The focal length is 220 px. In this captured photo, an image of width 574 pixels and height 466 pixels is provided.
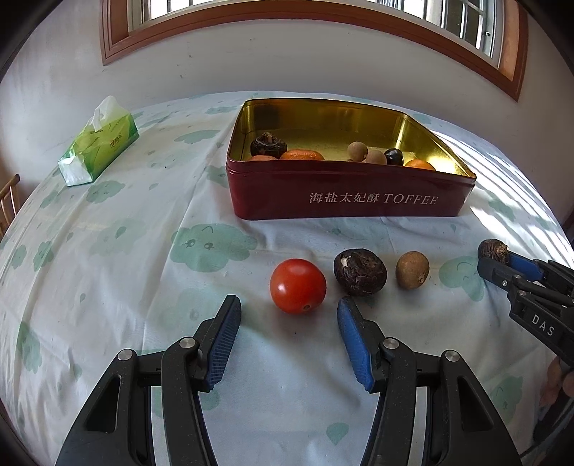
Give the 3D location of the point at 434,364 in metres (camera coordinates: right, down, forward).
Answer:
(0.057, 0.048, 0.063)

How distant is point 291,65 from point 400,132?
0.419 metres

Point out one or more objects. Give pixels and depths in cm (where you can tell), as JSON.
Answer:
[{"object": "green tissue pack", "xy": [99, 143]}, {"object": "red toffee tin", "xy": [352, 195], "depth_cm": 16.0}, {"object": "dark wrinkled water chestnut", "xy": [360, 271]}, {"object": "small dark round fruit", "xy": [394, 157], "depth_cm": 21.7}, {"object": "brown longan", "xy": [413, 270], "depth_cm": 12.5}, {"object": "red tomato", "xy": [298, 286], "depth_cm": 11.1}]

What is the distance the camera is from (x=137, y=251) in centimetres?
14.7

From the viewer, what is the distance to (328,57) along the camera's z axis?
44.9cm

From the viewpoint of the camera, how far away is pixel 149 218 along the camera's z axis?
0.559ft

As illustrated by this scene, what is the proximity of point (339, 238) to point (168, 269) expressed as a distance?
4.97 inches

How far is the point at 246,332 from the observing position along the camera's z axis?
0.116m

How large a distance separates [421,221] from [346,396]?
16.2cm

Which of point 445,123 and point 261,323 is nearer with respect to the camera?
point 261,323

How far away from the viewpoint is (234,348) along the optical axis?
110mm

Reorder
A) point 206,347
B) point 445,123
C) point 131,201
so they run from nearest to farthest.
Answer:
point 206,347 < point 131,201 < point 445,123

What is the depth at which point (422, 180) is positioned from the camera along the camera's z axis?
0.494 feet

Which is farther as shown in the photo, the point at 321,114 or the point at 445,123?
the point at 445,123

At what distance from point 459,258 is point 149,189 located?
313 millimetres

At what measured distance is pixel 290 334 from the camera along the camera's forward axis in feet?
0.382

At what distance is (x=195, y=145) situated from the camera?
0.257 meters

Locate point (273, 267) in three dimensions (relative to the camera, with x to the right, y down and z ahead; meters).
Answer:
(-0.010, 0.016, 0.145)
